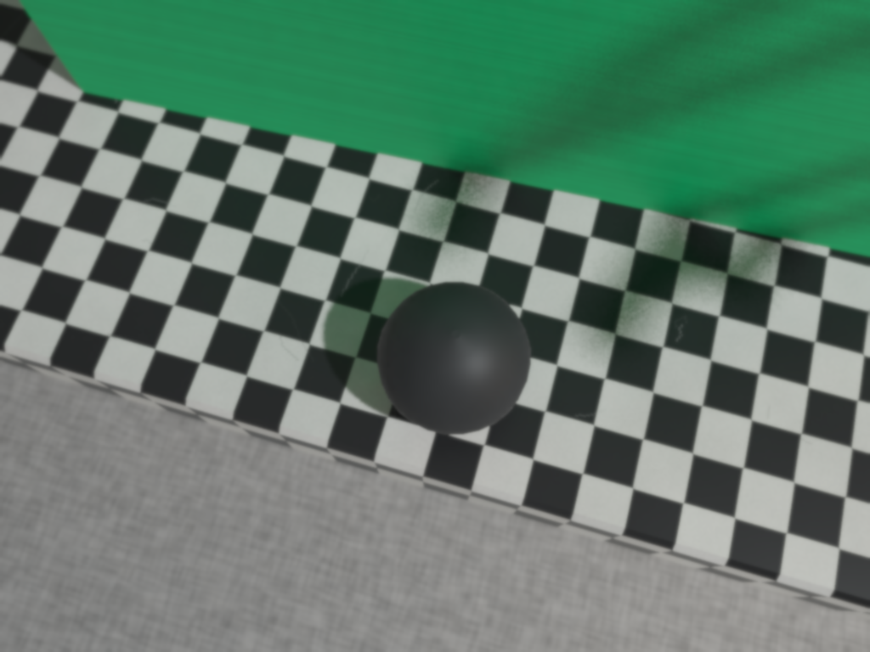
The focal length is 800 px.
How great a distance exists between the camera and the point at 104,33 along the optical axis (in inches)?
8.88

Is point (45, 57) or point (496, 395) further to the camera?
point (45, 57)

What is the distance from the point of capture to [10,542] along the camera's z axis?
943 millimetres

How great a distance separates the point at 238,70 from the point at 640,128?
113 millimetres

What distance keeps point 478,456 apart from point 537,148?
0.089 m

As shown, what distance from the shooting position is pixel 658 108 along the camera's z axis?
200 mm

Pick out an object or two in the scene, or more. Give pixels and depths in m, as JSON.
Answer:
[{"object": "ball", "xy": [454, 357], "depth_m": 0.191}]

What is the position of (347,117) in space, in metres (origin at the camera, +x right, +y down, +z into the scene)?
(-0.026, -0.062, 0.237)

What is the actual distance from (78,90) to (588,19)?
0.172 m

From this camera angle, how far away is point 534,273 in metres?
0.241

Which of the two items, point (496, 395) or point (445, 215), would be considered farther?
point (445, 215)

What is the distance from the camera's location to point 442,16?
18.6 centimetres

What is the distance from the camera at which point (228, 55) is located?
8.73 inches

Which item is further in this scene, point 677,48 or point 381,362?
point 381,362

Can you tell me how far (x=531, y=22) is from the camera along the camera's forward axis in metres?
0.181

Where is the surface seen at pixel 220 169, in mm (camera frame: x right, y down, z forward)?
(-68, -49, 251)

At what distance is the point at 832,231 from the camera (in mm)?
234

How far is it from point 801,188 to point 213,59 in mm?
167
